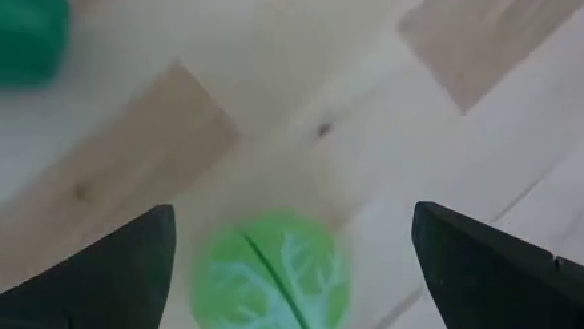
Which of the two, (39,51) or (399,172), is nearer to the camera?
(39,51)

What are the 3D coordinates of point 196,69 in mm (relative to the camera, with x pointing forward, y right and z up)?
(157, -36, 35)

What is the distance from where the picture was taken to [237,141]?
0.16 m

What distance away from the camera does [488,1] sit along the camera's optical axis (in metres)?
0.18

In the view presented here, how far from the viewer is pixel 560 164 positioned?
0.19 metres

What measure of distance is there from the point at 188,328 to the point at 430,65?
0.454 ft

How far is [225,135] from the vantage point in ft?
0.53

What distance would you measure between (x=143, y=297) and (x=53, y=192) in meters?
0.09

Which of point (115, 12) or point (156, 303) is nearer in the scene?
point (156, 303)

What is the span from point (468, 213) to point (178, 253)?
11.7 centimetres

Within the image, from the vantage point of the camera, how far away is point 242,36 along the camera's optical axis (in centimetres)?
16.0

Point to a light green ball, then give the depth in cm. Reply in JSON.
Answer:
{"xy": [266, 289], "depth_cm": 12.4}

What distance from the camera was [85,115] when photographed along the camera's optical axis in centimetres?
14.8

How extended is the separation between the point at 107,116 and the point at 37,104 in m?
0.02

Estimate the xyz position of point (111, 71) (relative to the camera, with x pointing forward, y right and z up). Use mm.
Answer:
(150, -66, 34)

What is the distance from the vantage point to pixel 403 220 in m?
0.18

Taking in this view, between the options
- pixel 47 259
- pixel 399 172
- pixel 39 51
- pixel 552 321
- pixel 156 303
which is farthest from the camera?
pixel 399 172

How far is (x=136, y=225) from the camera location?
9.0 cm
